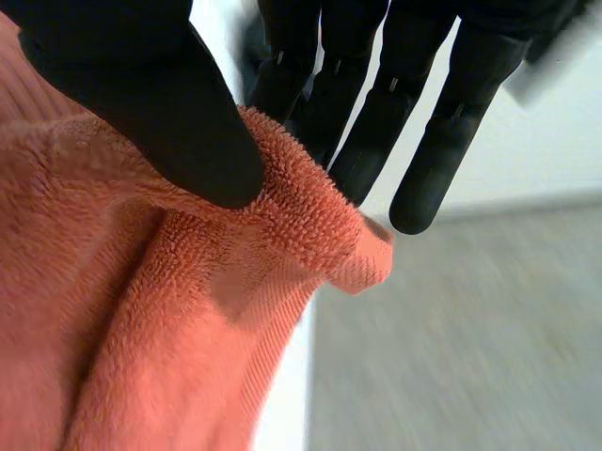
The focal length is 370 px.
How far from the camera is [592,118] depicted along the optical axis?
0.701 m

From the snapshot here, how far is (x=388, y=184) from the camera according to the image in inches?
31.56

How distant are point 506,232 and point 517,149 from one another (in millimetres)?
171

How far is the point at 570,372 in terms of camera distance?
1.779 ft

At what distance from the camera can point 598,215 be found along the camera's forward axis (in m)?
0.700

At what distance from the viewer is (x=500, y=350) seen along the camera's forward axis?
587mm

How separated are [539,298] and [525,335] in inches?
3.07

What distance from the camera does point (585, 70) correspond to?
63.1 cm

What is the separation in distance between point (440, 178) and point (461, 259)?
64.8 centimetres

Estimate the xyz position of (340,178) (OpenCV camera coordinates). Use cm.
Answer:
(1.6, -1.6, 14.1)

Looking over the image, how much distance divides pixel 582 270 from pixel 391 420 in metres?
0.422

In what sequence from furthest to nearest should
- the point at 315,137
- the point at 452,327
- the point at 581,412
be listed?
1. the point at 452,327
2. the point at 581,412
3. the point at 315,137

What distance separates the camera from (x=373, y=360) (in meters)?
0.632

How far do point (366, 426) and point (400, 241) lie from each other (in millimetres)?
365

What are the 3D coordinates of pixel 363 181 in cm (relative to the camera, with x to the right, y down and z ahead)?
(2.5, -1.6, 14.2)

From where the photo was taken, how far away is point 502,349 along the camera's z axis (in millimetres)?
587

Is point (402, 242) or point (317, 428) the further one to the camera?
point (402, 242)

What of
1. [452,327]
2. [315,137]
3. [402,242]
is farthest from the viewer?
[402,242]

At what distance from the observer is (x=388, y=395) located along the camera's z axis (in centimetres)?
58.9

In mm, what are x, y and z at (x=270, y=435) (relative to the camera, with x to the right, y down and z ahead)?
(-33, 260, 449)

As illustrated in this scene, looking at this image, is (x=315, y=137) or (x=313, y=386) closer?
(x=315, y=137)

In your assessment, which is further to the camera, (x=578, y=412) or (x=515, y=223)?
(x=515, y=223)
